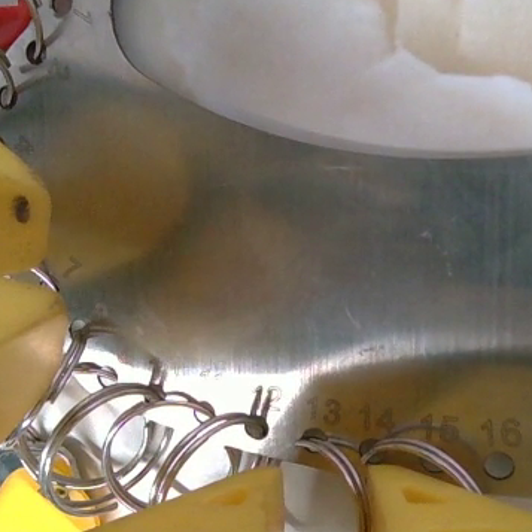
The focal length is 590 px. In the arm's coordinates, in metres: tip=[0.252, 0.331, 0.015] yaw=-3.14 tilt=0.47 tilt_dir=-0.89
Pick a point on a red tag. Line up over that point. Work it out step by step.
Red tag: at (9, 20)
Spot straight below the gripper: (335, 481)
Error right in the picture ≈ -0.059 m
Error up in the picture ≈ 0.080 m
Picture right, in the arm's axes = (cos(yaw), sin(yaw)) = (cos(-3.14), sin(-3.14)) = (-1.000, -0.002)
Picture up, in the arm's axes = (-sin(yaw), cos(yaw)) = (0.002, -1.000)
Move = error right × picture right + error up × picture up = -0.059 × (-1.000, -0.002) + 0.080 × (0.002, -1.000) = (0.059, -0.080) m
Goal = tip + move = (0.252, 0.331) + (0.059, -0.080) = (0.311, 0.251) m
Distance to move = √(0.059² + (-0.080)²) = 0.099 m
Lined up already (within 0.02 m)? 0.099 ≥ 0.02, so no
